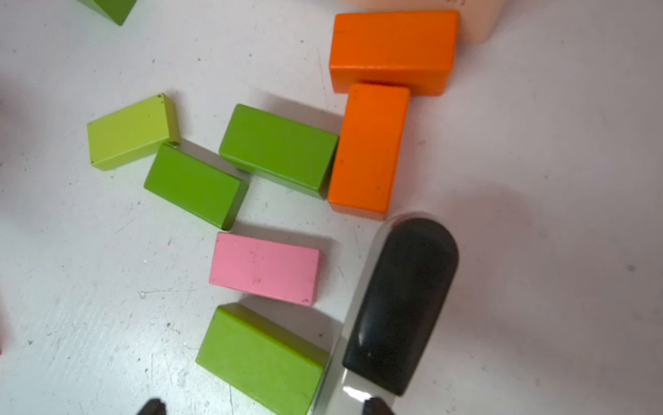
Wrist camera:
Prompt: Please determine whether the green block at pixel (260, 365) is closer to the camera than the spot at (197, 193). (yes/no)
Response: yes

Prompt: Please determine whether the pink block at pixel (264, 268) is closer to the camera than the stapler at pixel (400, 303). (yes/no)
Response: no

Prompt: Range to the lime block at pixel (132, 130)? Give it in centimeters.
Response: 21.7 centimeters, roughly.

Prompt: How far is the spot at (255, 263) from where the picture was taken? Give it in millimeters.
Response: 197 millimeters, roughly.

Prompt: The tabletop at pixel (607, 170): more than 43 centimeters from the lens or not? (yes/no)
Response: no

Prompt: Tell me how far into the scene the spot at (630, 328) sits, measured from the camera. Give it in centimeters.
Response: Approximately 19.1 centimeters.

